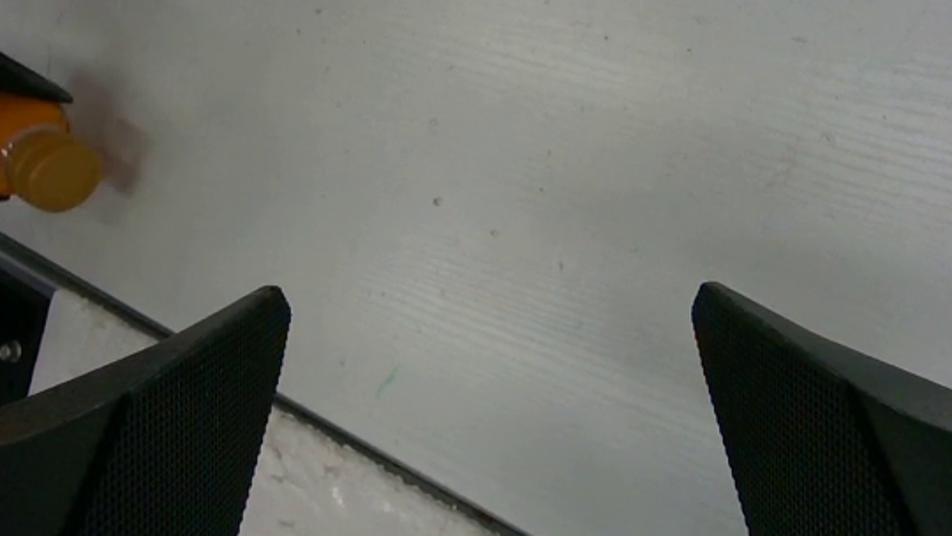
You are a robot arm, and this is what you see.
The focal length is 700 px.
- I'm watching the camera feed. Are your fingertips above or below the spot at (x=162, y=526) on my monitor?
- above
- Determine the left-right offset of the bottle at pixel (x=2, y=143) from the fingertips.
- 9.6in to the left
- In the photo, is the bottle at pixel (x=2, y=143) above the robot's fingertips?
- yes
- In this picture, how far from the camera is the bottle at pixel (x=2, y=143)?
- 13.4in
